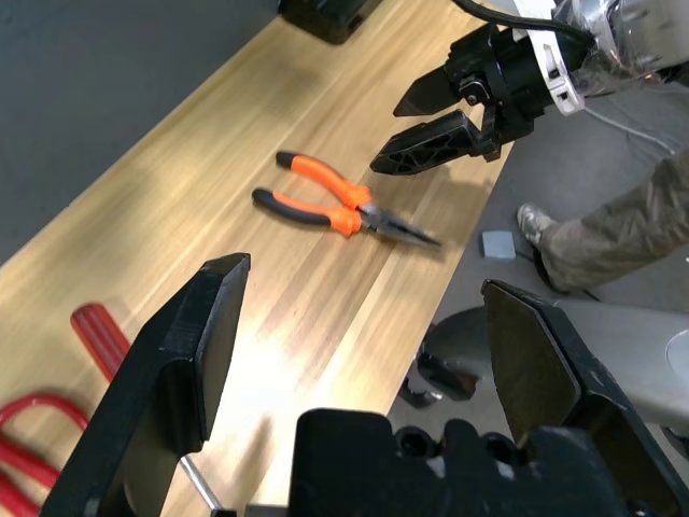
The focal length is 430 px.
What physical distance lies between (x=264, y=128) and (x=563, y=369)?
36.6 cm

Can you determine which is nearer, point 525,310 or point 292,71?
point 525,310

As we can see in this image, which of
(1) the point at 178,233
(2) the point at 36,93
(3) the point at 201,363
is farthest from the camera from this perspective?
(1) the point at 178,233

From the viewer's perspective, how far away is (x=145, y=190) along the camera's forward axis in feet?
1.18

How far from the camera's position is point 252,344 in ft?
1.01

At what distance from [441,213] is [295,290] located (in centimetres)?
14.4

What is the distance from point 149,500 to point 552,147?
1476 mm

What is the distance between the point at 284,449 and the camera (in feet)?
0.91

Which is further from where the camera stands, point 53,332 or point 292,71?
point 292,71

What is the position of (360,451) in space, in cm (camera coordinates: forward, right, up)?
(5.8, 0.3, -2.6)

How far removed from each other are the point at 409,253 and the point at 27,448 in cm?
29.7

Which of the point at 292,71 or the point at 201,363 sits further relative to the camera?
the point at 292,71

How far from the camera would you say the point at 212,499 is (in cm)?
26.3

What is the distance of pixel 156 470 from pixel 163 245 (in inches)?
11.42

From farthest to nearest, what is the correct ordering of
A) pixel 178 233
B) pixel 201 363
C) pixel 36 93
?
pixel 178 233
pixel 36 93
pixel 201 363

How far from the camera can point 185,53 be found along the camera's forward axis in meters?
0.35

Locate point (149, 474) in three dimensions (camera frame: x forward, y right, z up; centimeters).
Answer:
(7.4, -3.4, -3.7)

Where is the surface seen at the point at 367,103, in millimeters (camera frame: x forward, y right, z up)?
(419, 26, 157)

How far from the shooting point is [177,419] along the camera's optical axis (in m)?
0.09

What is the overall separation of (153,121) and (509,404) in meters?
0.35

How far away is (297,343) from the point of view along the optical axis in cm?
31.0

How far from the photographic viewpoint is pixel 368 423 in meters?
0.06

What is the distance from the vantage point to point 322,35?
0.44m
